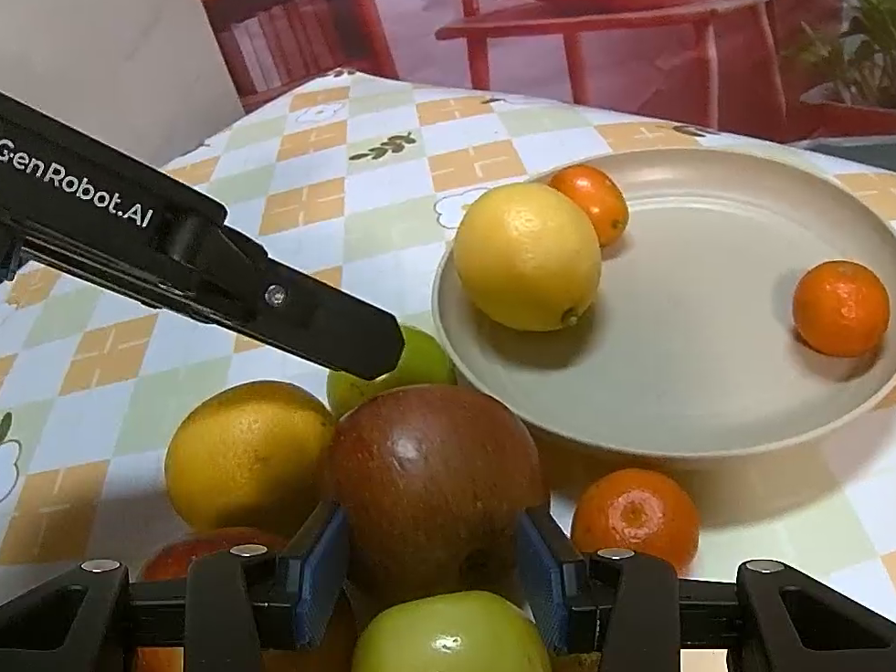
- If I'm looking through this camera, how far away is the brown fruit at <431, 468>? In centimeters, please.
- Approximately 13.9 cm
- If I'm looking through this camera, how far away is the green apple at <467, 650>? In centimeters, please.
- Approximately 13.2 cm
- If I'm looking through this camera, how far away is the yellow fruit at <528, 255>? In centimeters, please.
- Approximately 24.0 cm
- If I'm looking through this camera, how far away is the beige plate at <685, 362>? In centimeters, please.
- Approximately 24.2 cm
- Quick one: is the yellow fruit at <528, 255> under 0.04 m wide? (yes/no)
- No
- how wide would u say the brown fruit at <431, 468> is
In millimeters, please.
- Approximately 46 mm
